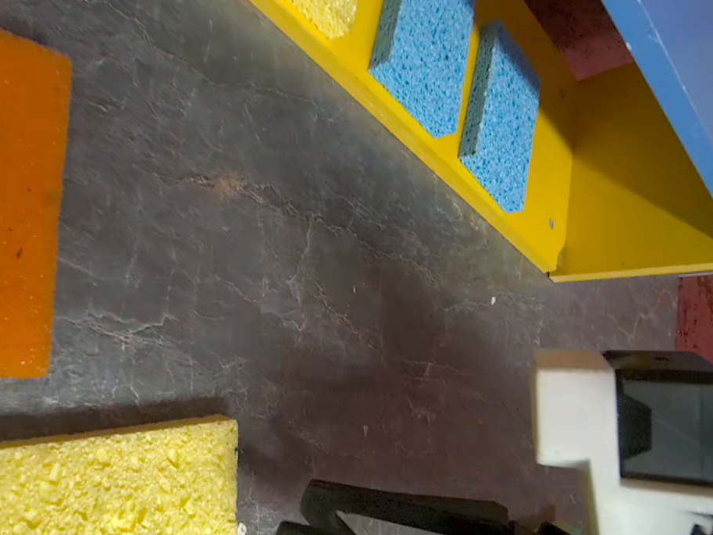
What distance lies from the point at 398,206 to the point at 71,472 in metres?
0.265

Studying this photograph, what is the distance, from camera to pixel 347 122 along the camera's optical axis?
34.4cm

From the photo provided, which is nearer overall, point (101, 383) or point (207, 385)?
point (101, 383)

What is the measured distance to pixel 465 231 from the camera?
442 mm

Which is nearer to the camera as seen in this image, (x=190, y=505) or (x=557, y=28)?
(x=190, y=505)

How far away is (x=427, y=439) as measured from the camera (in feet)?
1.244

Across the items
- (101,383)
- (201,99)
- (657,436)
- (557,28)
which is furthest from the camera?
(557,28)

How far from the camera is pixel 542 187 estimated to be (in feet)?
1.715

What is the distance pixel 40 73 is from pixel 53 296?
78 mm

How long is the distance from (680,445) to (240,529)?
0.180 meters

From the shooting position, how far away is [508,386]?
0.474m

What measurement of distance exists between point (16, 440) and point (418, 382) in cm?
26.5

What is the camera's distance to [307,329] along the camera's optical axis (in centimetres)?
30.0

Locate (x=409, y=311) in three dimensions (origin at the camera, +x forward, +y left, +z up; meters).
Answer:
(0.376, -0.031, -0.028)

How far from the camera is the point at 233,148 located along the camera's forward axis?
270 millimetres

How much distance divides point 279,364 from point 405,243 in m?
0.138

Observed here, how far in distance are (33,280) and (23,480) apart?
0.067 meters

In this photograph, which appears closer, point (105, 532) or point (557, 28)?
point (105, 532)

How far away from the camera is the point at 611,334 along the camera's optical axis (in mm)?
655

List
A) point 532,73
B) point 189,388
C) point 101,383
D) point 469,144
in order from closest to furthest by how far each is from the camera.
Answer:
point 101,383, point 189,388, point 469,144, point 532,73

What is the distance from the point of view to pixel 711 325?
881 mm

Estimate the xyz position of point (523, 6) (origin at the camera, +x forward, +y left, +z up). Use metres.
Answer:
(0.521, -0.137, 0.213)

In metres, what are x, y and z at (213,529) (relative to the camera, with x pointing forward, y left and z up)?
(0.223, 0.063, -0.109)
